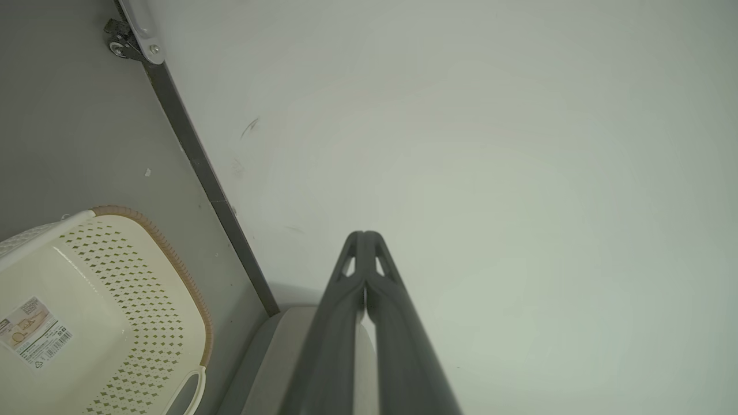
Does the spot at 151,314 fall at a range of less than 80 cm from the camera? Write 1 for yes and 0 for no.
1
Does the spot at 476,30 fall at a range of less than 80 cm from the camera? Write 1 for yes and 0 for no.
1
Does the spot at 471,197 fall at a range of less than 80 cm from the camera? Write 1 for yes and 0 for no.
1
Does the spot at 329,40 fall at a range of less than 80 cm from the camera? Write 1 for yes and 0 for no.
1
Does the spot at 89,286 fall at a range of less than 60 cm from the camera? Write 1 for yes and 0 for no.
1
Does the spot at 246,256 fall at a range of less than 40 cm from the camera? Write 1 for yes and 0 for no.
0
So how far is the spot at 89,286 from the spot at 151,314 in cm? No need to be exact.
9 cm
How far is the spot at 409,19 from where the picture was taken in cm? No need to be exact.
36 cm
